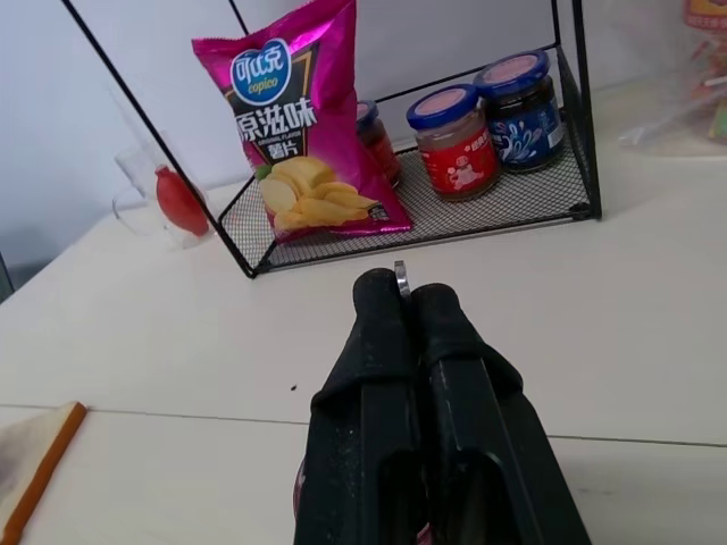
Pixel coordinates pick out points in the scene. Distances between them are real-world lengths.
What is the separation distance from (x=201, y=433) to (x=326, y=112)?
24.2 cm

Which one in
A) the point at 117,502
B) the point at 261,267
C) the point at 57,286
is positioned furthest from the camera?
the point at 57,286

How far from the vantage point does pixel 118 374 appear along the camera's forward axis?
38.5cm

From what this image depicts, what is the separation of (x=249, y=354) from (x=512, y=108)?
0.279m

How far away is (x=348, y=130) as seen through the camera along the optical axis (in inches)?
13.45

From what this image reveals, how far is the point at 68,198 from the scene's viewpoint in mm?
817

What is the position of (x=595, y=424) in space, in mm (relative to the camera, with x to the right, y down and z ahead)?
(109, 71, 202)

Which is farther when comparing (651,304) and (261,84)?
(261,84)

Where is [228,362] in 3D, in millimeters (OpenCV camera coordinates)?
(-98, 70, 338)

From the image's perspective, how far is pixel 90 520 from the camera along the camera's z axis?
270mm

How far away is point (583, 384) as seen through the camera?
220 millimetres

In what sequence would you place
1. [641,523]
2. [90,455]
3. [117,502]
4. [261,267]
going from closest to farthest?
[641,523], [117,502], [90,455], [261,267]

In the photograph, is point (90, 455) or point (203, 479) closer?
point (203, 479)

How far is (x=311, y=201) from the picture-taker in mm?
368

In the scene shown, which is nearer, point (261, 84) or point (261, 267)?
point (261, 84)

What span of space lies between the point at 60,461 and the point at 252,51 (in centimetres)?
34.0

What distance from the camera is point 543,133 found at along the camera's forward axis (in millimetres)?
356

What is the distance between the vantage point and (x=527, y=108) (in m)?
0.345

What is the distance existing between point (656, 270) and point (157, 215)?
500 millimetres

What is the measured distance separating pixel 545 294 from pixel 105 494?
0.307 metres

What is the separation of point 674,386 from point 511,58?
28.7cm

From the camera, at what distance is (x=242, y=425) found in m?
0.283

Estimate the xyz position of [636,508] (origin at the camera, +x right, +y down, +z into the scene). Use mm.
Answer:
(109, 93, 172)
